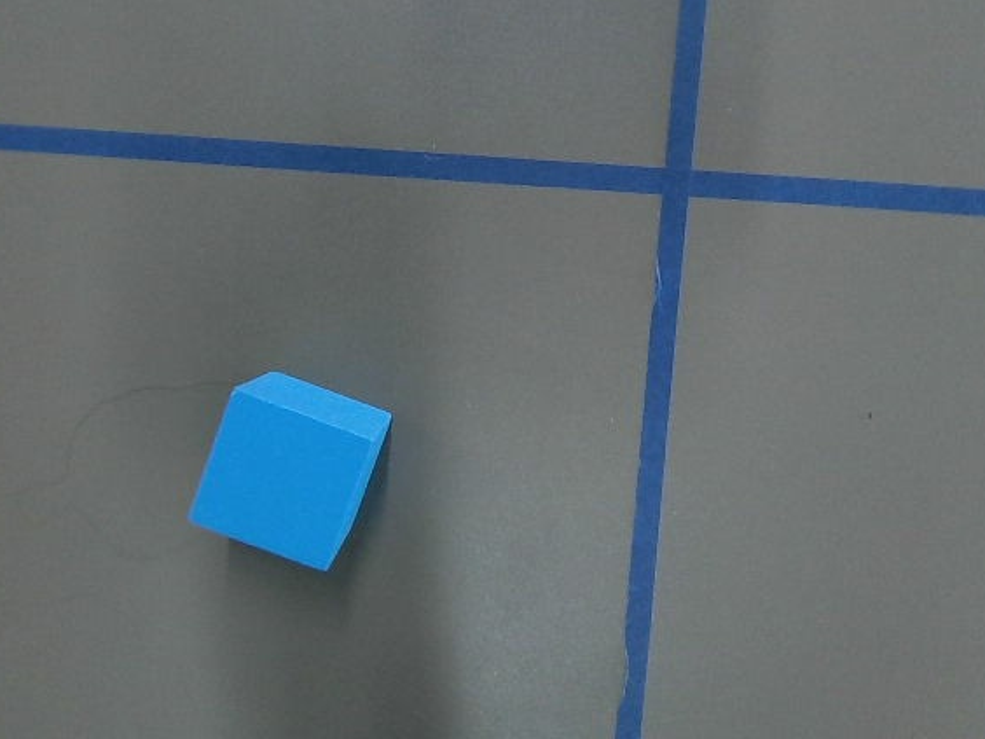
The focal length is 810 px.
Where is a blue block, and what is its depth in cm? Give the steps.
Location: (296, 449)
Endpoints: (216, 440), (362, 494)
Span in pixels = √((362 − 216)² + (494 − 440)²) = 156 px
Real span ≈ 5.2 cm
Distance = focal length × real span / span in pixels = 810 × 5.2 / 156 = 27.0 cm
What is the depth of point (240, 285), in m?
0.319
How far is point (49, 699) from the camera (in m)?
0.331
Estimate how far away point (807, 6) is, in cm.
30.8
